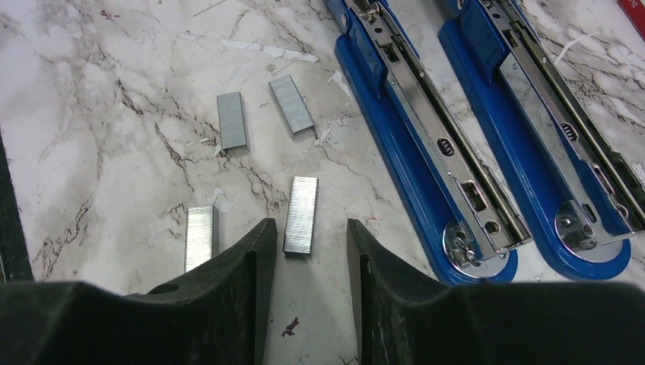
Distance of the spot at pixel 57,127 from the lens? 178 mm
The spot at pixel 22,195 is how far from the camera? 163 mm
How far is the spot at pixel 169,293 from where the picture was taken? 68 mm
Is the spot at pixel 135,264 less than 70 mm from the camera? no
